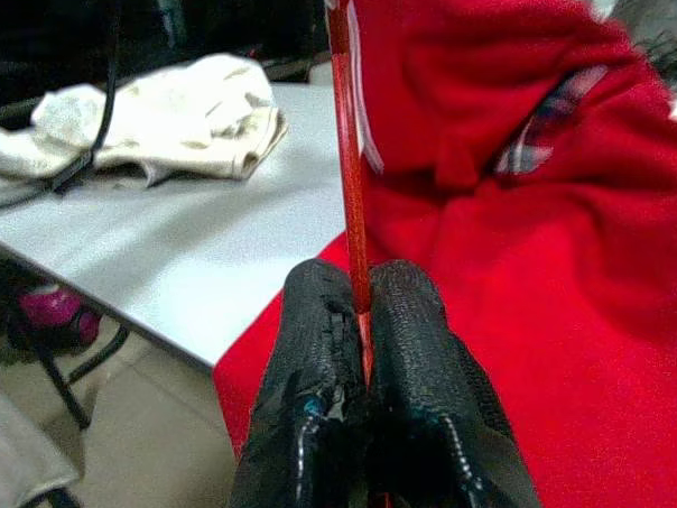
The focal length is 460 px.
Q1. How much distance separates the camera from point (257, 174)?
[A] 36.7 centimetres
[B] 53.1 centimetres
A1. [B] 53.1 centimetres

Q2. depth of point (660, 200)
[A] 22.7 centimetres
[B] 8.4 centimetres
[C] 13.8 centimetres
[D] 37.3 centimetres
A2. [A] 22.7 centimetres

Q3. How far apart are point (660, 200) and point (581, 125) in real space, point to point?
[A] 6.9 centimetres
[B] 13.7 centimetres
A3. [A] 6.9 centimetres

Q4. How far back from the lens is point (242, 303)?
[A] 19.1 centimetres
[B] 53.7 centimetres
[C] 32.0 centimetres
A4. [C] 32.0 centimetres

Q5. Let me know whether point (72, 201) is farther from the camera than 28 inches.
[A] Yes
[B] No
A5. [B] No

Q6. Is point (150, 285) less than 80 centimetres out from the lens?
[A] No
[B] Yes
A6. [B] Yes

